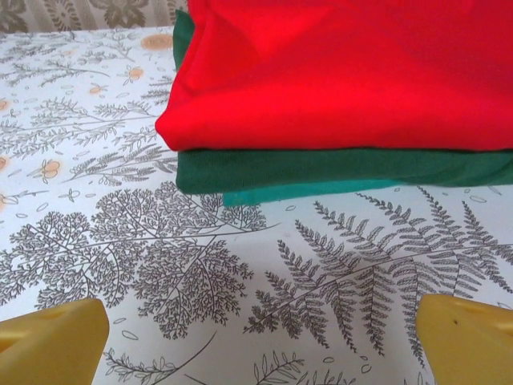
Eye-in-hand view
Q1. Should the TCP slide left or right to align with the red cloth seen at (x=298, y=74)?
A1. Right.

Q2. Quick check: fingertips to the red cloth, along the approach axis, how far?
A2. 9 cm.

